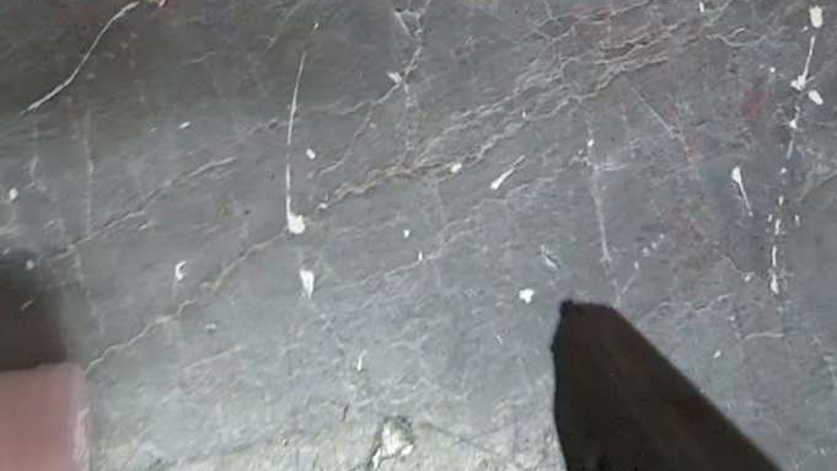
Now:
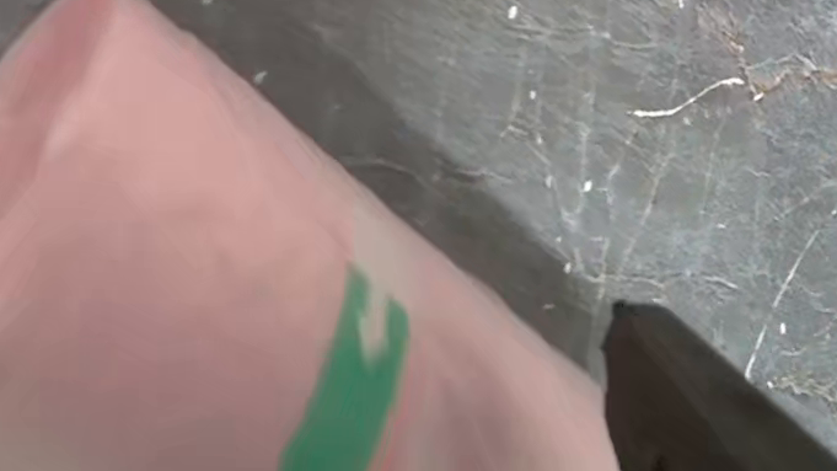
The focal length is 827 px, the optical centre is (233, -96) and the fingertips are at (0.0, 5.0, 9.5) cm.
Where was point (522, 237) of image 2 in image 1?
out of view
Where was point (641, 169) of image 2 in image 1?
[63, 144]
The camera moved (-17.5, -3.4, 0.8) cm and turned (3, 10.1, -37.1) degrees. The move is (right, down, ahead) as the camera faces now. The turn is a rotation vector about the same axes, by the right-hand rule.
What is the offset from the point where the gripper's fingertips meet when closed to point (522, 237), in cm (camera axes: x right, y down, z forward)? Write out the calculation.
Match in image 1: out of view, so can't triangulate
Estimated depth ≈ 15.2 cm
Right of the camera ≈ 5.3 cm
Down from the camera ≈ 5.8 cm
From the fingertips = (right, down, depth) − fingertips = (5.3, 5.8, 15.2) − (0.0, 5.0, 9.5) = (5.3, 0.8, 5.7) cm
Would closing now pinch that exact spot? no
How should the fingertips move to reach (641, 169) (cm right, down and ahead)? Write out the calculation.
Match in image 1: (63, 144)
Lens distortion: small
Corrected for the turn = (63, 144) rotated by (-3, -10.1, 37.1) degrees = (-227, -6)
Parallax in x = -227 − 641 = -868 px
Pixels from centre = -227 − 233 = -460 px
Depth = (focal length × move right − pixels from centre × move ahead) / parallax = (827 × (-17.5) − (-460) × 0.8) / (-868) = (-14472.5 − (-368)) / (-868) = -14104.5 / (-868) = 16.2 cm
Right of the camera ≈ 8.0 cm
Down from the camera ≈ 4.9 cm
From the fingertips = (right, down, depth) − fingertips = (8.0, 4.9, 16.2) − (0.0, 5.0, 9.5) = (8.0, -0.1, 6.7) cm
Would closing now pinch that exact spot? no
